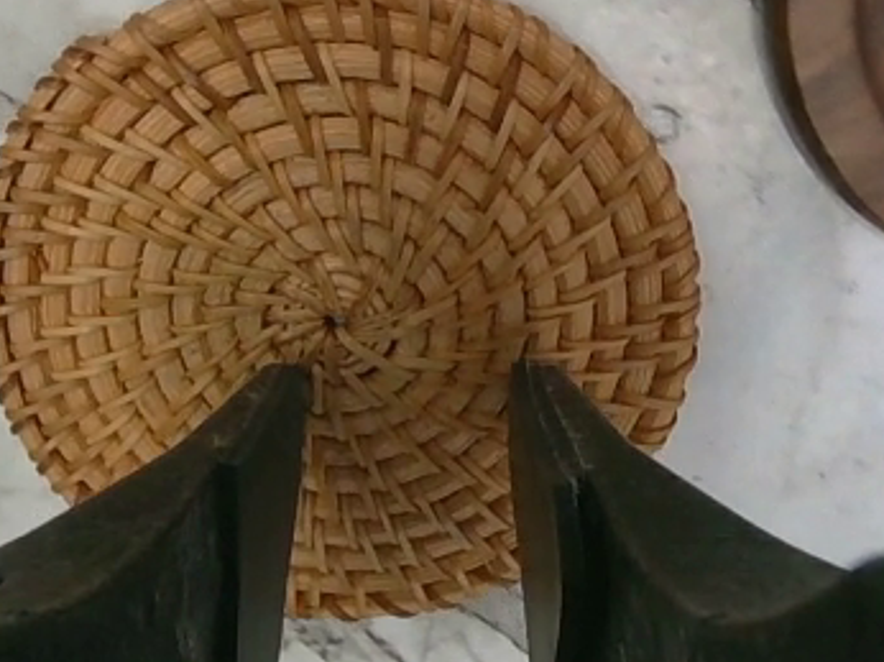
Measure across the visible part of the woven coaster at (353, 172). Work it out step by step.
Real size: about 10.5 cm
Edge pixels: (18, 113), (659, 441)
Size in the image = sqrt((659 - 18)^2 + (441 - 113)^2) = 720 px
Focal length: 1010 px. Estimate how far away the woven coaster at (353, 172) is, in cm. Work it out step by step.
Distance = focal length * real size / size in the image = 1010 * 10.5 / 720 = 14.7 cm
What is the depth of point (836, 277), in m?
0.155
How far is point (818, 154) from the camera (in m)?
0.143
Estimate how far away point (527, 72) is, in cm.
13.6
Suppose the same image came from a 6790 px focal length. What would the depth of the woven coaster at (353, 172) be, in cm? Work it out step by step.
Distance = focal length * real size / size in the image = 6790 * 10.5 / 720 = 99.0 cm
